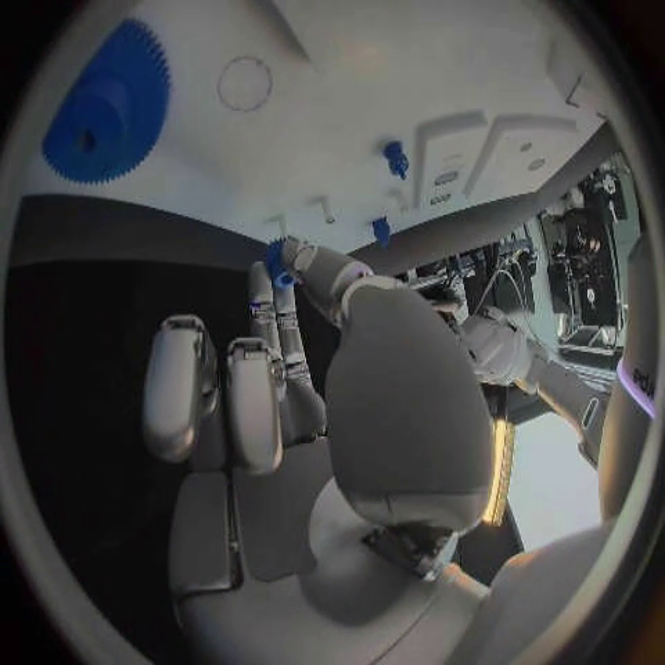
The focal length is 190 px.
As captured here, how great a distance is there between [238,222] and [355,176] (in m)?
0.10

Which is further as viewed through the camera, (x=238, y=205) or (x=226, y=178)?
(x=238, y=205)

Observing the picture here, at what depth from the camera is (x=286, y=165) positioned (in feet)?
0.34

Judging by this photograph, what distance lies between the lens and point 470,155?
0.10 meters

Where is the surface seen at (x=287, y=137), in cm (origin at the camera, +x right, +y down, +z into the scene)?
(-2.3, -8.9, 8.3)

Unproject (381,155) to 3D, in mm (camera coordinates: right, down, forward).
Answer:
(40, -105, 112)

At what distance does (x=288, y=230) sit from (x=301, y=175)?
0.07 m

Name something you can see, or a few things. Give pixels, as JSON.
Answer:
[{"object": "blue gear", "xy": [104, 101]}]

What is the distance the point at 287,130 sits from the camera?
0.258 feet

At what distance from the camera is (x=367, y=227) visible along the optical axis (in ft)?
0.74

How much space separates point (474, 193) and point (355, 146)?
7.01 inches

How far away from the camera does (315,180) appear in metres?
0.12

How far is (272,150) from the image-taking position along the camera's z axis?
0.287 ft

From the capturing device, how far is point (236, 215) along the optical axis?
13.1 cm

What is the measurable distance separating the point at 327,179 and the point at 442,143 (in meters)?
0.09

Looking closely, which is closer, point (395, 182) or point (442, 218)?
point (395, 182)

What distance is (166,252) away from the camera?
137 millimetres

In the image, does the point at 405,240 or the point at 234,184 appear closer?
the point at 234,184
